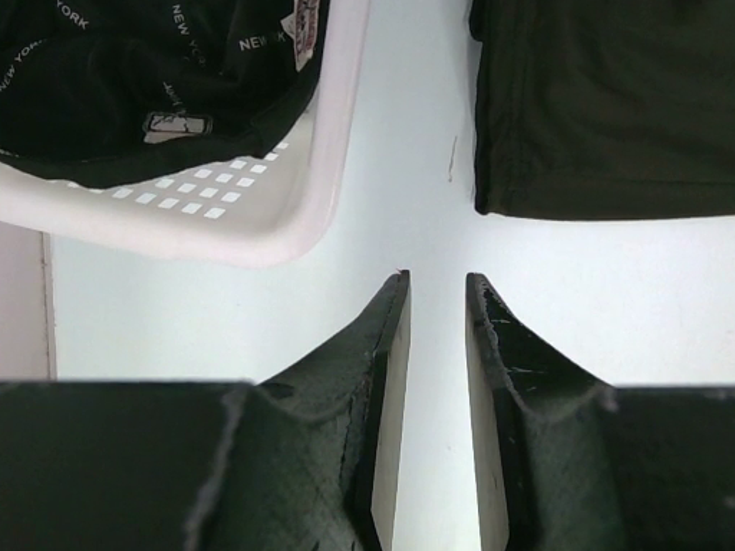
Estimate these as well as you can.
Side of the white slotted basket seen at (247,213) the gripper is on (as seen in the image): right
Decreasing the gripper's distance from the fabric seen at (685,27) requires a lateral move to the right.
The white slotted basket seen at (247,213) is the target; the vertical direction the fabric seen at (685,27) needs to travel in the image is down.
